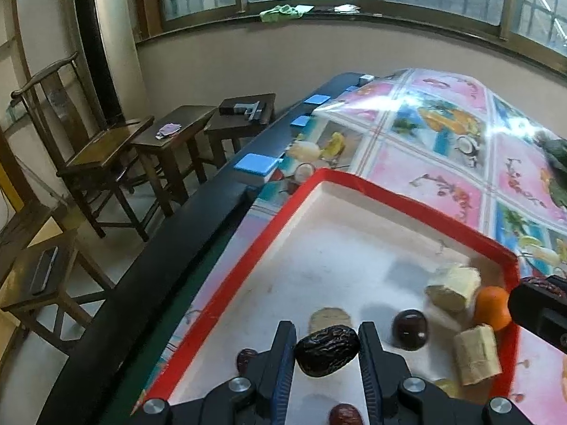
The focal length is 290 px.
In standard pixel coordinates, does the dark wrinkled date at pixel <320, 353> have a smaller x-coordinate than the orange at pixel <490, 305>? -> yes
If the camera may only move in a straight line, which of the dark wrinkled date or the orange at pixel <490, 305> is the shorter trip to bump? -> the dark wrinkled date
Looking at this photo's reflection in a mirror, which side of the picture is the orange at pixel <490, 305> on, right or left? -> left
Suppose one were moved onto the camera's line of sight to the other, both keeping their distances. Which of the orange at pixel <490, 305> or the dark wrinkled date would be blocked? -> the orange
